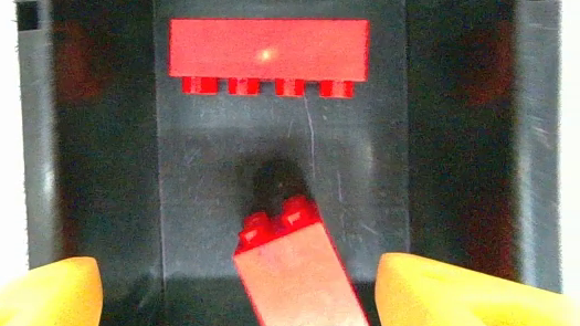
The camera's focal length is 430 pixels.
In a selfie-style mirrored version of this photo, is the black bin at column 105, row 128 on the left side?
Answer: no
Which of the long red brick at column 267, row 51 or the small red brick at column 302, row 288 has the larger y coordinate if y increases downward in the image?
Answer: the small red brick
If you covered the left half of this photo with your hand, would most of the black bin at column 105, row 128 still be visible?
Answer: no
